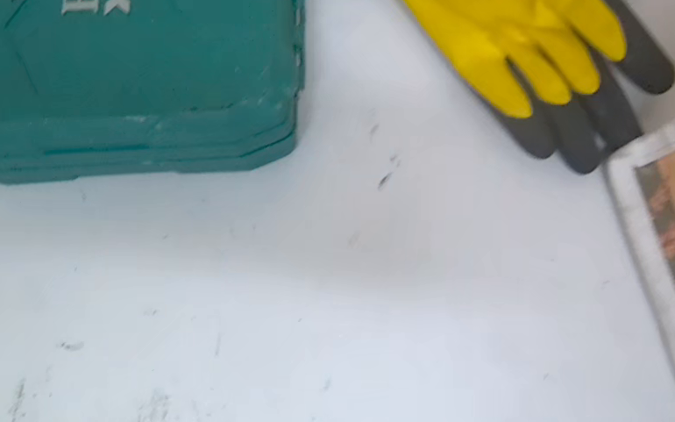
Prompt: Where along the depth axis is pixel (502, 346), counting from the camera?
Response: 289 mm

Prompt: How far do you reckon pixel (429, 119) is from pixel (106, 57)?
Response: 171 mm

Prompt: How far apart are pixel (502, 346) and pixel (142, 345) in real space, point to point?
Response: 182 mm

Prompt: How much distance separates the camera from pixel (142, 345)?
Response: 301 mm

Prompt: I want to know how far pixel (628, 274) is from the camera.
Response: 298 mm

